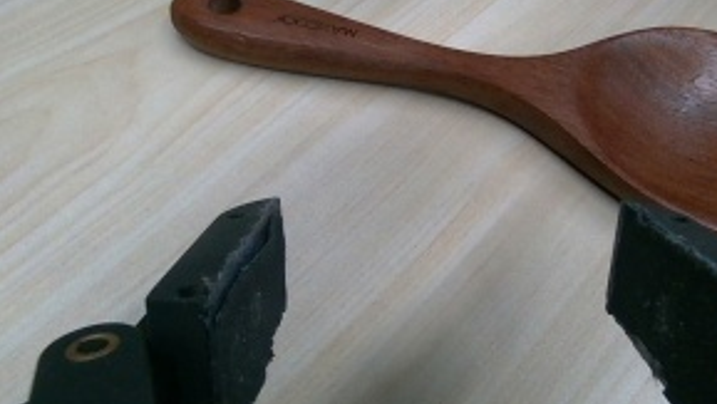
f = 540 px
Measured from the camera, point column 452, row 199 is 15.5 centimeters away.
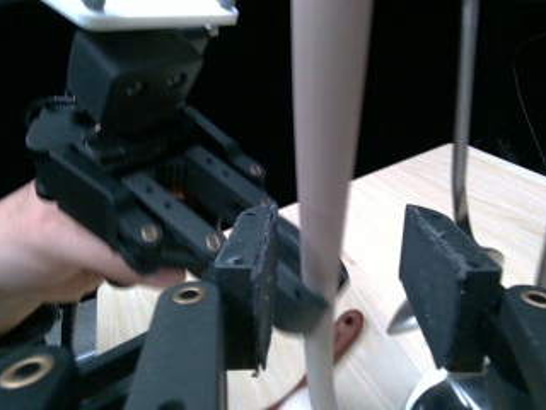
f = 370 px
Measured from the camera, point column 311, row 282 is 13.7 centimeters away.
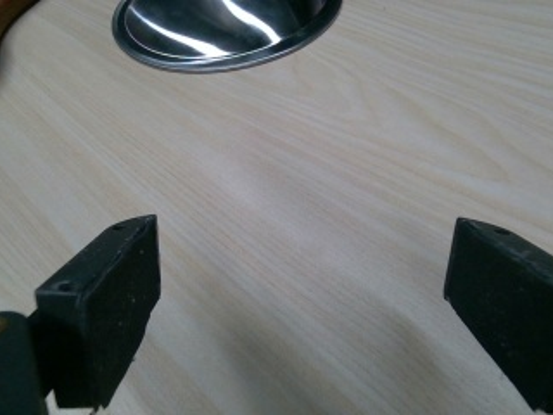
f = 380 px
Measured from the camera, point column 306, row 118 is 17.7 centimeters away.
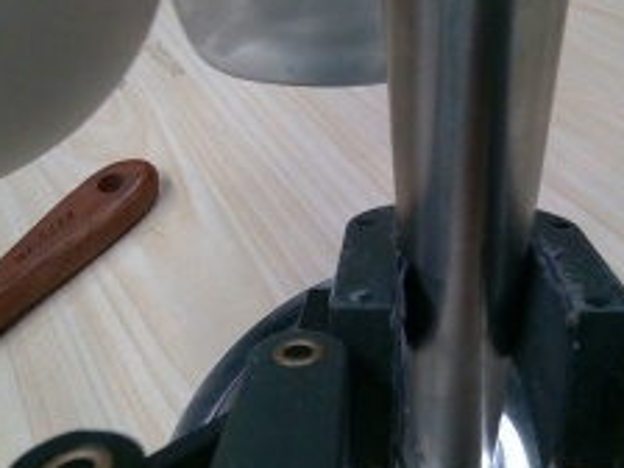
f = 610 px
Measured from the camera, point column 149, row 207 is 23.2 centimeters away.
